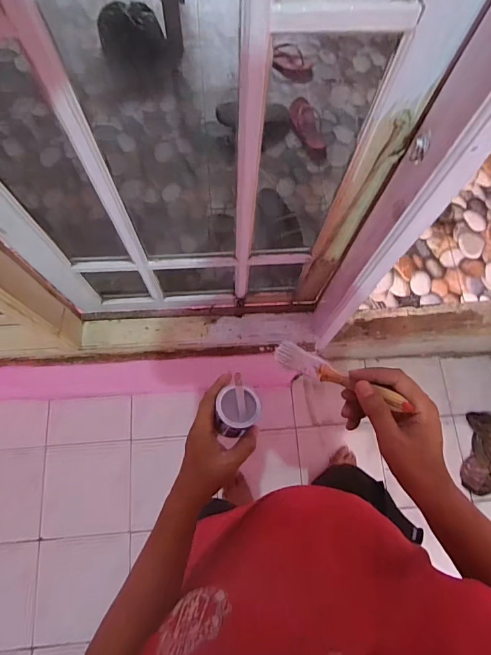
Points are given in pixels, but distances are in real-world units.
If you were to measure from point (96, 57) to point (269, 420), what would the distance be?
1620 millimetres

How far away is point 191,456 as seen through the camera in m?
0.477

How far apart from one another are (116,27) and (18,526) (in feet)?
6.165

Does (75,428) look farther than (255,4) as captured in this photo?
Yes

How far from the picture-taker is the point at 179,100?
1.517 meters

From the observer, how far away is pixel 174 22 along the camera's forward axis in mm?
1488

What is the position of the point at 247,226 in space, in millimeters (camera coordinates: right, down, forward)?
(3, -173, 669)

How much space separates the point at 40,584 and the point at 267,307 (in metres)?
1.240

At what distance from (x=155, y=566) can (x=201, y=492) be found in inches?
3.67

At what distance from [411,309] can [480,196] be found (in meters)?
0.562

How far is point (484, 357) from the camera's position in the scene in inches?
62.05

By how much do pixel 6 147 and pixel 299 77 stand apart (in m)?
1.235

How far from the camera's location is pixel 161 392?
1.518m

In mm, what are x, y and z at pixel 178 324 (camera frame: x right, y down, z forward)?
(-177, -8, 1026)

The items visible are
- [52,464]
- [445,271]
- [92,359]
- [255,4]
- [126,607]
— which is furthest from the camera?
[52,464]

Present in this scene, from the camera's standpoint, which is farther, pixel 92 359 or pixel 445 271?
pixel 445 271

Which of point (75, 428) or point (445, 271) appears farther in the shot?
point (75, 428)

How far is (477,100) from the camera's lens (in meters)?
0.361

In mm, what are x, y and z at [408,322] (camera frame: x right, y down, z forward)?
(521, -16, 1245)

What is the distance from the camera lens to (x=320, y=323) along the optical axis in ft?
3.316

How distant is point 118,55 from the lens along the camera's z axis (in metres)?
1.529

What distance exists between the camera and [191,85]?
5.286ft

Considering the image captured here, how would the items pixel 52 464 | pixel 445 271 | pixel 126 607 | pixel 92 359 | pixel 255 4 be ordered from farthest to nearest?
pixel 52 464, pixel 445 271, pixel 92 359, pixel 126 607, pixel 255 4
